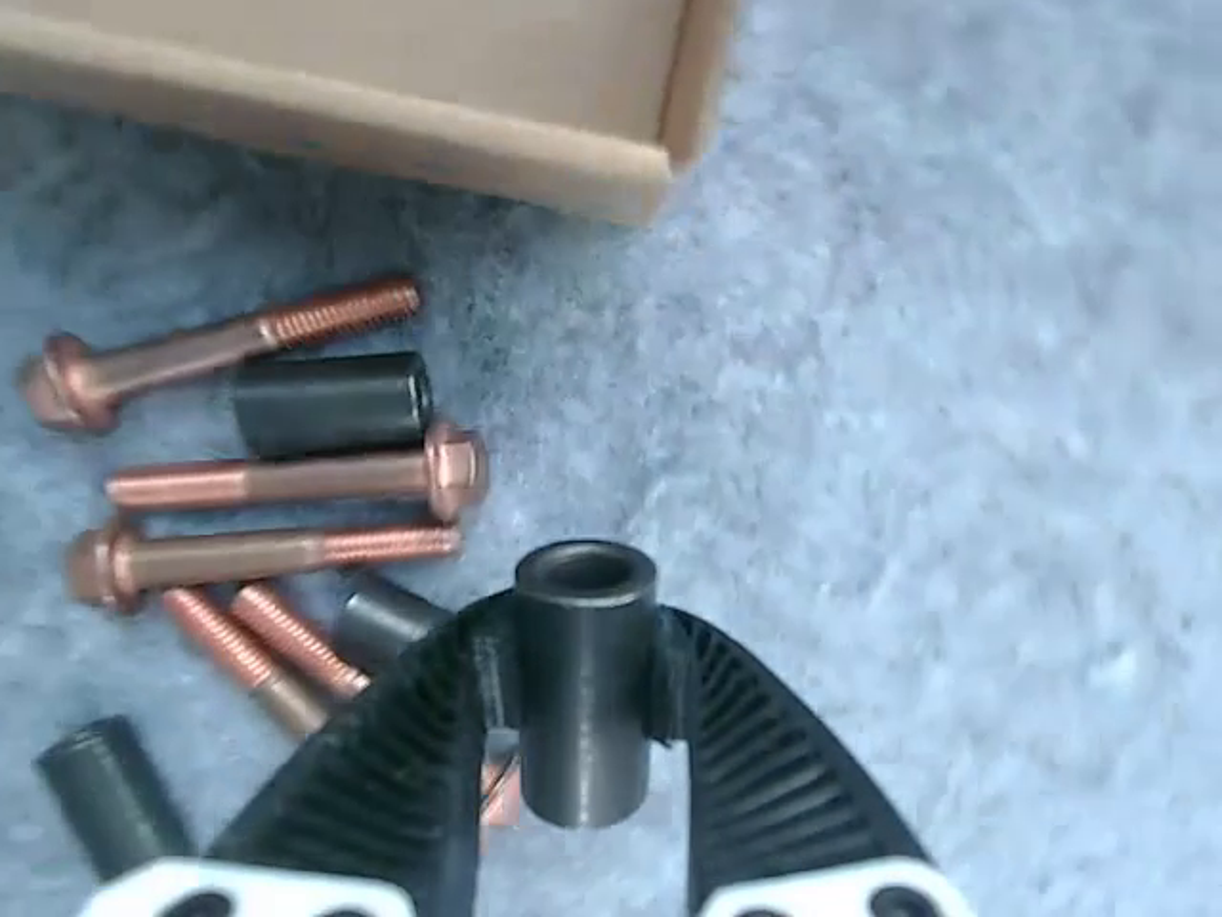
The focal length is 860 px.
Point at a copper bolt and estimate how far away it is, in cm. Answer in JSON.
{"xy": [443, 472], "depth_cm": 16.9}
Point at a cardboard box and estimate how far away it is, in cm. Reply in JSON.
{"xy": [558, 104], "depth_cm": 17.1}
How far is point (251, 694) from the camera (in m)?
0.18
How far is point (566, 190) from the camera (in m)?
0.15
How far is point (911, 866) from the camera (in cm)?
7.6
